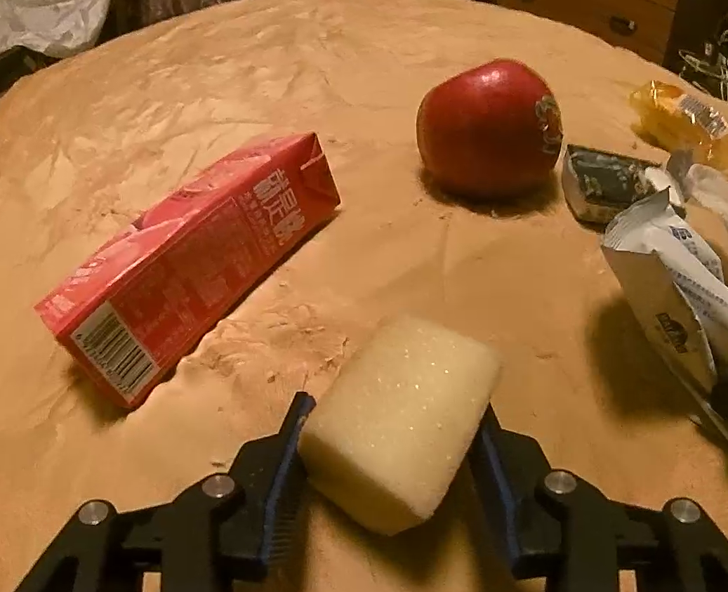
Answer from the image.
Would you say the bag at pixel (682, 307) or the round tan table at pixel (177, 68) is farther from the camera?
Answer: That's the round tan table.
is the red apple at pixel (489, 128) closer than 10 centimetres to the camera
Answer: No
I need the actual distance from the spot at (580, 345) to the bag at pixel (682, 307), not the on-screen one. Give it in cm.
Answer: Around 4.5 centimetres, point to point.
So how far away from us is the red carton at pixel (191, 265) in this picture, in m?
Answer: That's 0.142 metres.
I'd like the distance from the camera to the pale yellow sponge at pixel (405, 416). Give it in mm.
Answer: Maybe 87 millimetres.
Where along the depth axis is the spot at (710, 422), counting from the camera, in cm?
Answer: About 11.5 centimetres.
